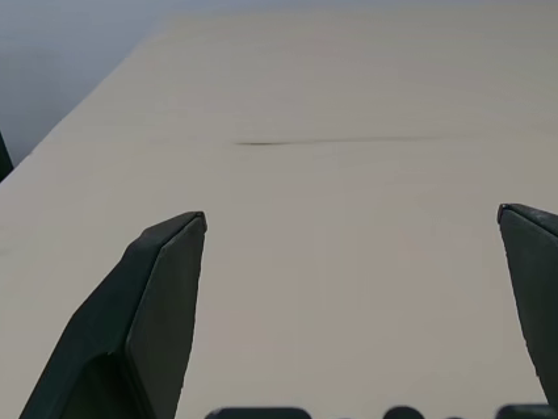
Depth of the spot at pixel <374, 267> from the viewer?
Depth: 0.284 m.
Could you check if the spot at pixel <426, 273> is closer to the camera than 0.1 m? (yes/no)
No
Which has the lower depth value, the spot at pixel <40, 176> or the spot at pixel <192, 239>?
The spot at pixel <192, 239>, by the look of it.
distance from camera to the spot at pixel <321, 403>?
0.209 m.
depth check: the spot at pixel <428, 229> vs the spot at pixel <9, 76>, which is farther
The spot at pixel <9, 76>, I'd say.
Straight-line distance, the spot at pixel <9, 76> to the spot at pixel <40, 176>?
The distance is about 0.856 m.
